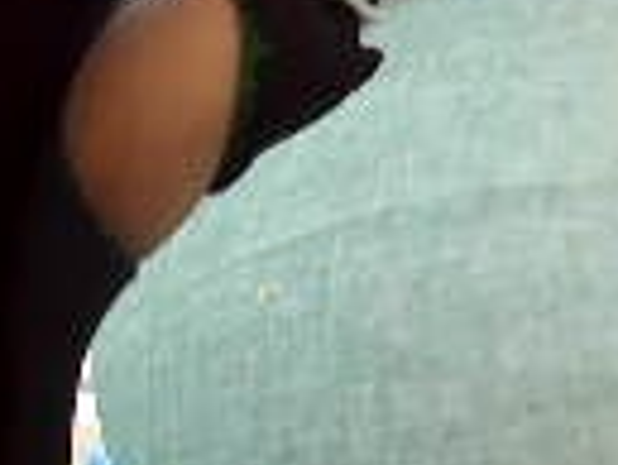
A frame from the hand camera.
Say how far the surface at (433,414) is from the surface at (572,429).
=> 3.7cm
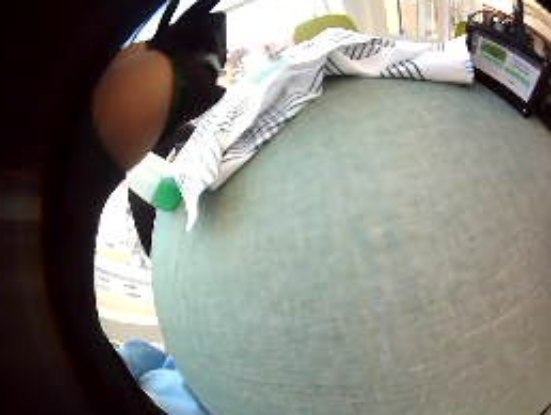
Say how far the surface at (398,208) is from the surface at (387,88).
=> 17.0cm
